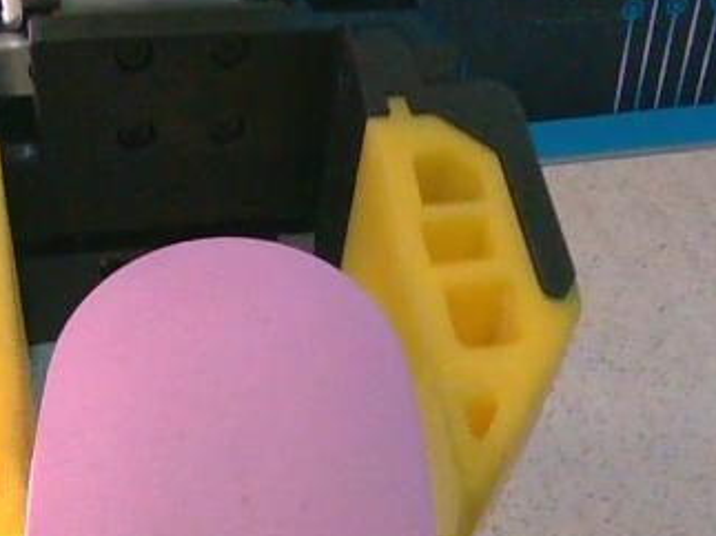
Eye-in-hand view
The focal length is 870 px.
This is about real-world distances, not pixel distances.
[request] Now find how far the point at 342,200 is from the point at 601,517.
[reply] 366 millimetres.
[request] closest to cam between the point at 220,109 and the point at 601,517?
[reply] The point at 220,109.
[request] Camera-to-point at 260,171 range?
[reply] 158 millimetres.
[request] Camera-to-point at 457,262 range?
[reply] 127 millimetres.
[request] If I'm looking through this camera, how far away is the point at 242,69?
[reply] 145 millimetres.
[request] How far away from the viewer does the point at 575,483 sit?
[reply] 481 millimetres.
